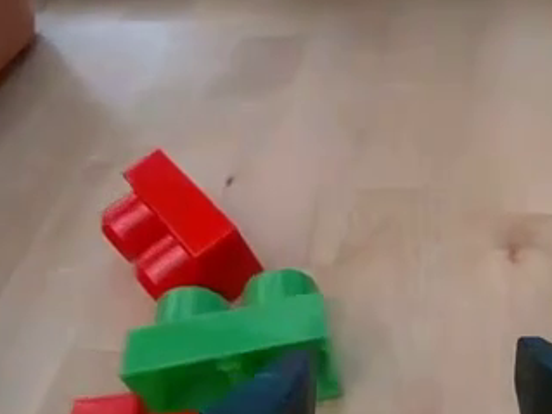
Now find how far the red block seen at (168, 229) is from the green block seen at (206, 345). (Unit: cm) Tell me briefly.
I get 5.8 cm.
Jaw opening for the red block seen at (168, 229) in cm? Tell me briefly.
The red block seen at (168, 229): about 3.7 cm.
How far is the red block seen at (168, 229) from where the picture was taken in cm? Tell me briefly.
Roughly 20.5 cm.
